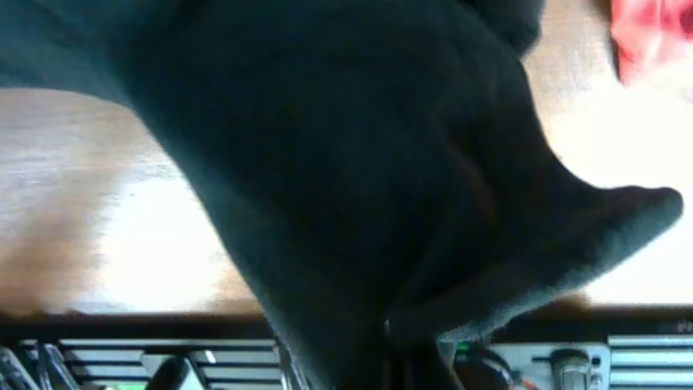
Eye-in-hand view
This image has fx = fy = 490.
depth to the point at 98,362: 46.5 cm.
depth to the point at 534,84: 26.0 cm.
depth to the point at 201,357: 43.2 cm.
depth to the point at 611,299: 32.4 cm.
